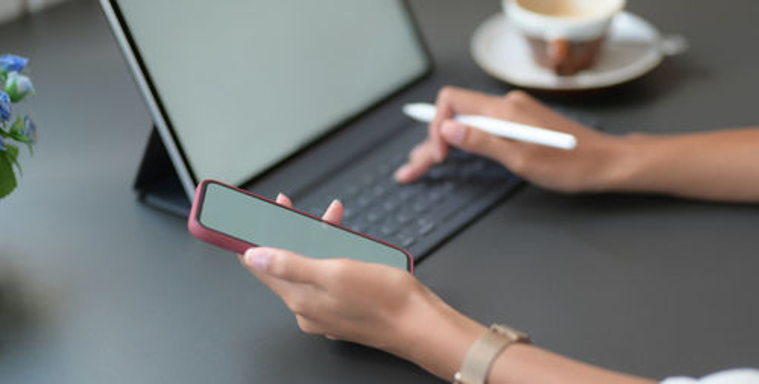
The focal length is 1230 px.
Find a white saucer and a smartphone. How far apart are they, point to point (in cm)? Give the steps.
White saucer: pixel (607, 72), depth ≈ 99.2 cm
Smartphone: pixel (280, 228), depth ≈ 75.1 cm
Difference in the image plane ≈ 27.2 cm
Depth difference = 99.2 - 75.1 = 24.1 cm
Total distance = sqrt(difference in the image plane^2 + depth difference^2) = sqrt(27.2^2 + 24.1^2) = 36.3 cm
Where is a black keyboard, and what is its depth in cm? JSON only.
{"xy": [412, 201], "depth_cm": 87.7}
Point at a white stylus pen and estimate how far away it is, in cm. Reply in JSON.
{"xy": [498, 128], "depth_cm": 88.1}
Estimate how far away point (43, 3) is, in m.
1.21
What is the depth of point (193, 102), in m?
0.86
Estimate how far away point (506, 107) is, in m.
0.90
